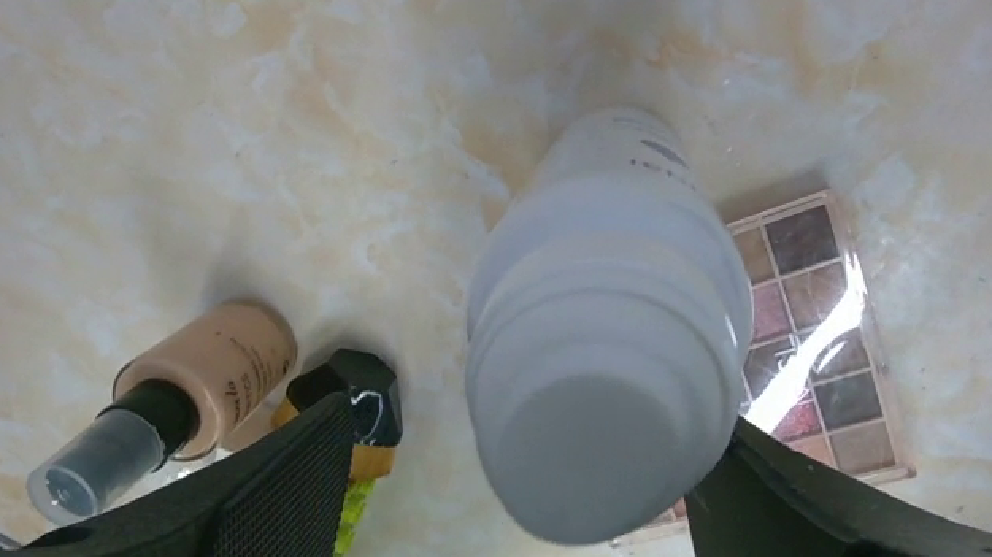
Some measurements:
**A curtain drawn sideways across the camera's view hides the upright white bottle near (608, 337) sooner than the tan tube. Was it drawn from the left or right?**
right

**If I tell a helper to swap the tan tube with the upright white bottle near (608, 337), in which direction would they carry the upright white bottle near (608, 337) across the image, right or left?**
left

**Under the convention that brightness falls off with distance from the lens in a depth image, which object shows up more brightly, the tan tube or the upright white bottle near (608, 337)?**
the upright white bottle

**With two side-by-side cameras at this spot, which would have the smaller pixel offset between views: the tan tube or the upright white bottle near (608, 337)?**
the tan tube

